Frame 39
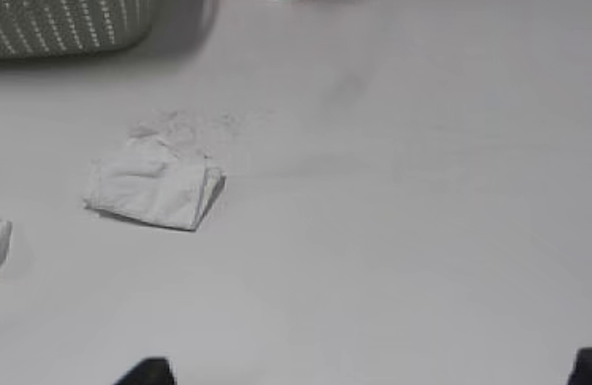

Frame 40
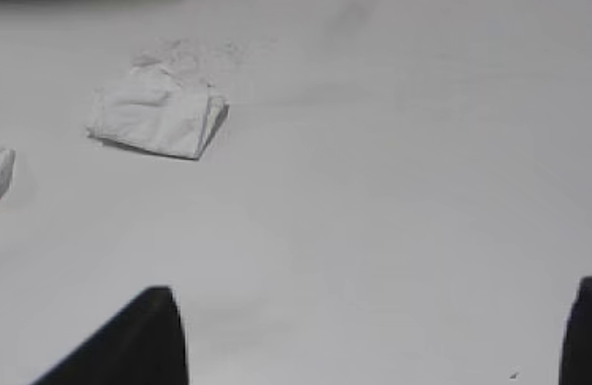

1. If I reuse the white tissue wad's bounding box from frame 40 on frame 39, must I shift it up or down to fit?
Down.
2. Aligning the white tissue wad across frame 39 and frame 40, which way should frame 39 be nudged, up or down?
Up.
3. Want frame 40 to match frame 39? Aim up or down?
Up.
